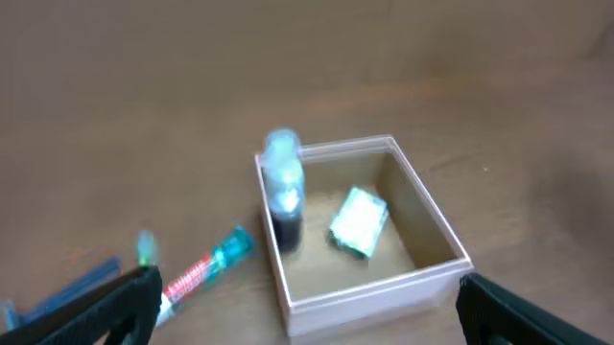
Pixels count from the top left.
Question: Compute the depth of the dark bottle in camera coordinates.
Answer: about 33.6 centimetres

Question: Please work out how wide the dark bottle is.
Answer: about 4.0 centimetres

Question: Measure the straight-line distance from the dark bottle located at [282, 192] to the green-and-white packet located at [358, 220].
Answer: about 13.1 centimetres

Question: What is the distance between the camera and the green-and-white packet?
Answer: about 41.5 centimetres

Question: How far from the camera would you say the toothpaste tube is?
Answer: about 37.3 centimetres

